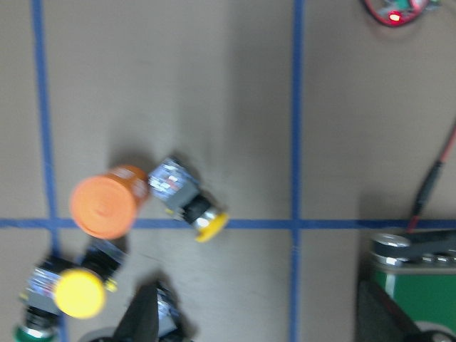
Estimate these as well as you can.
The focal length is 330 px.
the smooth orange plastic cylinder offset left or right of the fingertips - Left 0.105 metres.
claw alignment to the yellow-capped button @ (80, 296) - Left 0.130 metres, down 0.050 metres.
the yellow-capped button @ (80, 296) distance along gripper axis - 0.092 metres.
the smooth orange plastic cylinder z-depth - 0.247 metres.
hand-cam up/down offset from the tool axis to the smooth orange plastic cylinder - Up 0.026 metres.
